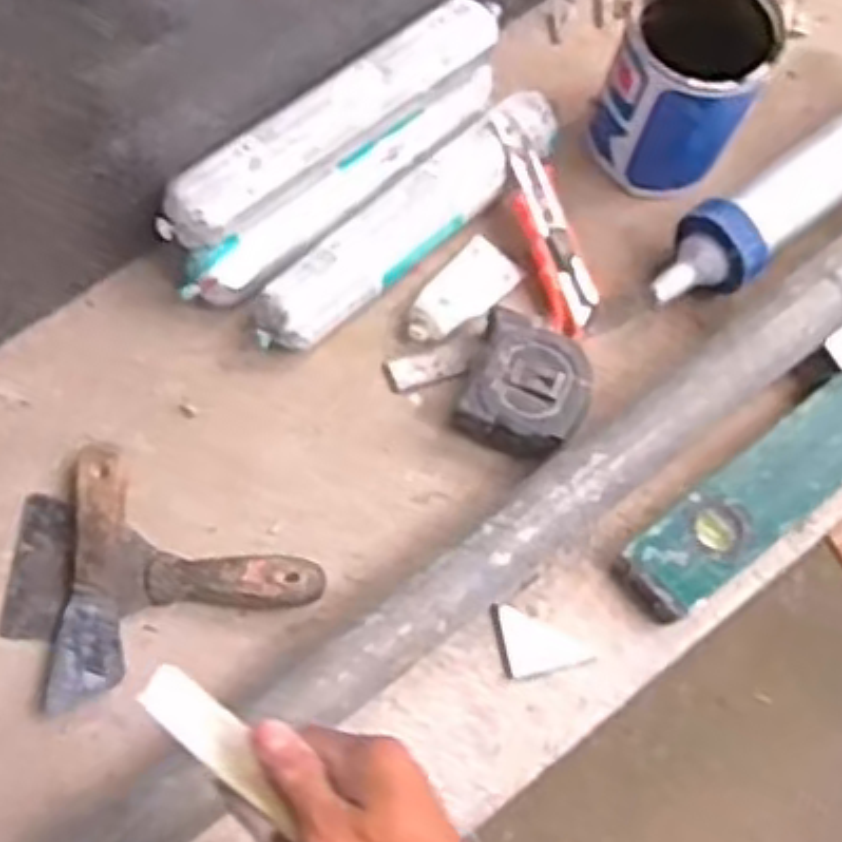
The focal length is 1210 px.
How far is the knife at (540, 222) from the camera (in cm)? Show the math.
Edges: (495, 113), (583, 335)
Real size parallel to the image plane ≈ 16.7 cm
Size in the image = √((583 − 495)² + (335 − 113)²) = 239 px
Distance = focal length × real size / size in the image = 1210 × 16.7 / 239 = 84.5 cm
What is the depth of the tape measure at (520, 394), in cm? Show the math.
Edges: (554, 330), (498, 451)
Real size parallel to the image plane ≈ 8.9 cm
Size in the image = √((554 − 498)² + (451 − 330)²) = 133 px
Distance = focal length × real size / size in the image = 1210 × 8.9 / 133 = 81.0 cm
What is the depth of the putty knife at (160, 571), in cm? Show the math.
Edges: (14, 537), (318, 601)
Real size parallel to the image plane ≈ 19.7 cm
Size in the image = √((318 − 14)² + (601 − 537)²) = 311 px
Distance = focal length × real size / size in the image = 1210 × 19.7 / 311 = 76.6 cm
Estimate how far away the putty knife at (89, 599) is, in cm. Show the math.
Edges: (108, 446), (75, 712)
Real size parallel to the image plane ≈ 17.1 cm
Size in the image = √((108 − 75)² + (712 − 446)²) = 268 px
Distance = focal length × real size / size in the image = 1210 × 17.1 / 268 = 77.2 cm
